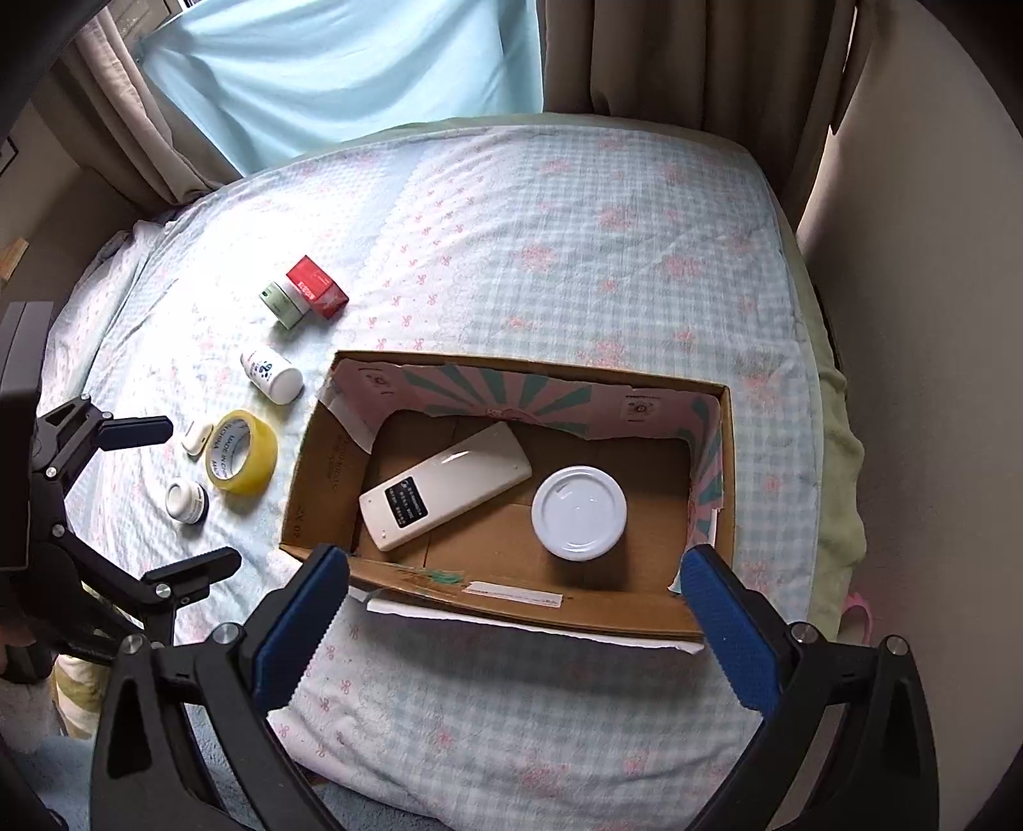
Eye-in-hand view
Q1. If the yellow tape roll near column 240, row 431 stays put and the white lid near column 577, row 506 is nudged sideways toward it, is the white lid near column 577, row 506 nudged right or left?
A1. left

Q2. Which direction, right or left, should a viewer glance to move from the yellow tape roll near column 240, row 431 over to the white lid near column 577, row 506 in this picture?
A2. right

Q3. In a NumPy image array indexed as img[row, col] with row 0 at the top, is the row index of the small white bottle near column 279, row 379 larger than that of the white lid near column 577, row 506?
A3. no

